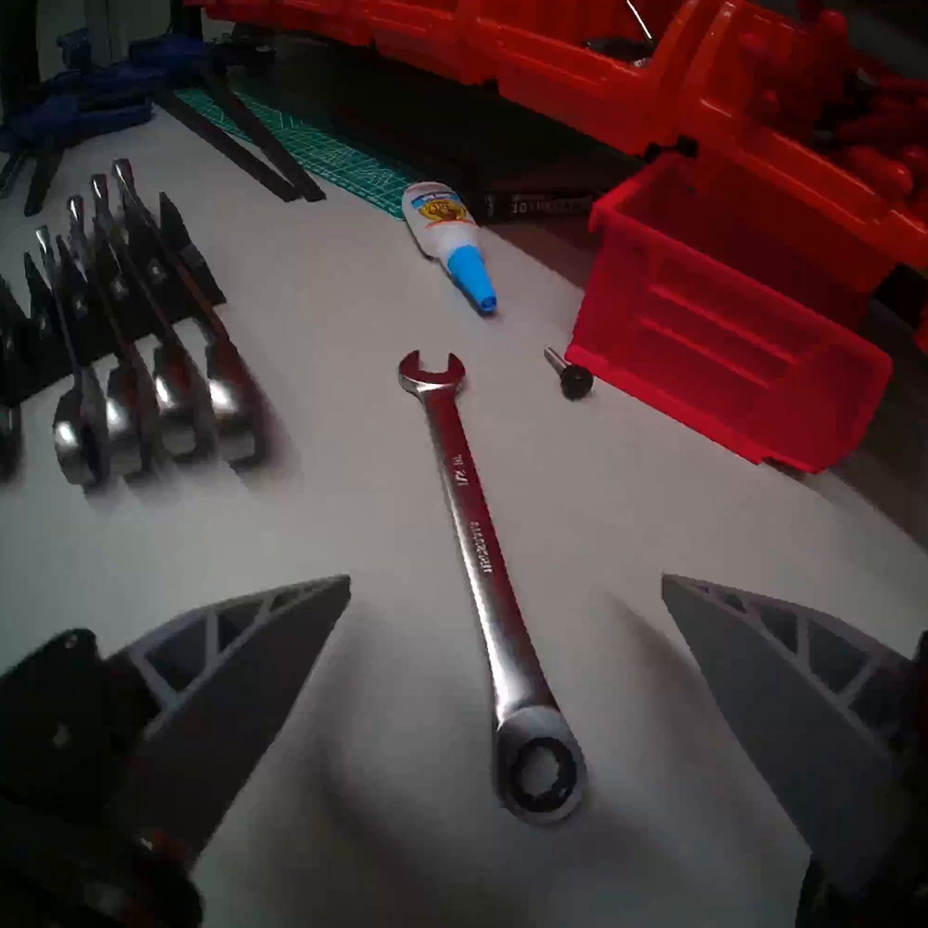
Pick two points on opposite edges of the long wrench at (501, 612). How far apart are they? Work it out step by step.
Actual size ≈ 16.7 cm
Endpoints: (444, 372), (551, 822)
Apparent size = √((551 − 444)² + (822 − 372)²) = 463 px
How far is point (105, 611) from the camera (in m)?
0.124
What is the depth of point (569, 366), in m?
0.205
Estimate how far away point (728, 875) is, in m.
0.109
